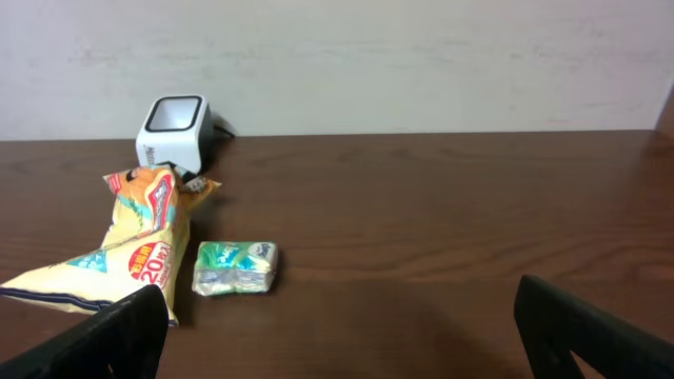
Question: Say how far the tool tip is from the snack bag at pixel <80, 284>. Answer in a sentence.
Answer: Measured at the fingertips, my distance to the snack bag at pixel <80, 284> is 25.6 centimetres.

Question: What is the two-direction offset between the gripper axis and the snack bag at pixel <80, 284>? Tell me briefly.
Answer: Move 19.4 centimetres to the left and 10.3 centimetres down.

